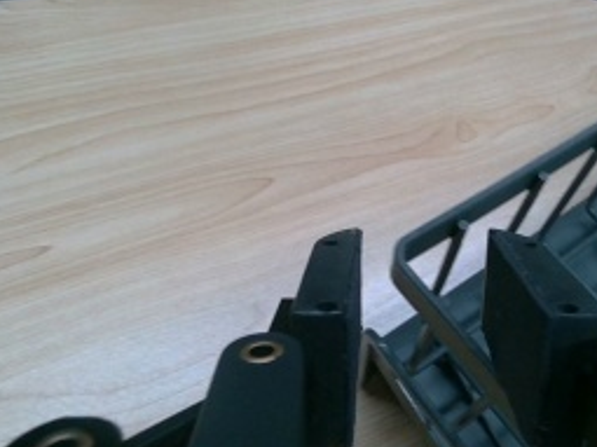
The estimated depth of the point at 481,76 from the camera is 28.6 centimetres.
Of the point at 33,57 and the point at 29,167, the more distant from the viewpoint is the point at 33,57.
By my estimate, the point at 410,167 is 25.1 centimetres from the camera.
In camera coordinates, the point at 45,113 has a depth of 27.5 centimetres.
The estimated distance from the point at 410,167 to the point at 45,113 is 18.4 centimetres.
Between the point at 481,76 and the point at 29,167, the distance is 23.9 centimetres.
The image puts the point at 354,99 at a depth of 27.8 centimetres.
The point at 33,57 lies at a distance from the point at 354,99 of about 17.3 centimetres.
